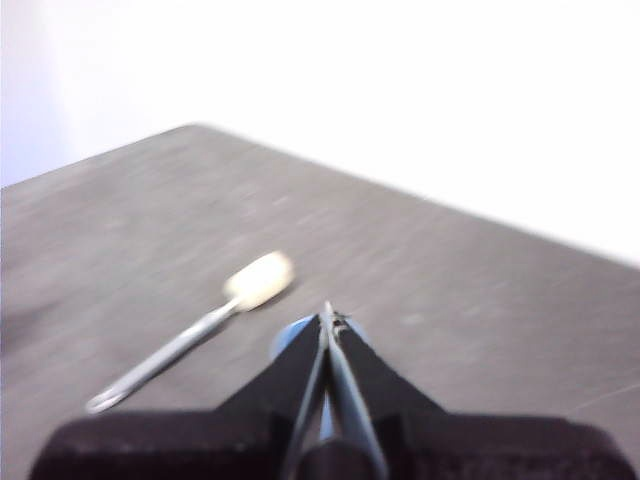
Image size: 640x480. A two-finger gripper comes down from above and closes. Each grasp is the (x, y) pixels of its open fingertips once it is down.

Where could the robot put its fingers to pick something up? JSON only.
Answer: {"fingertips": [[227, 280], [270, 310]]}

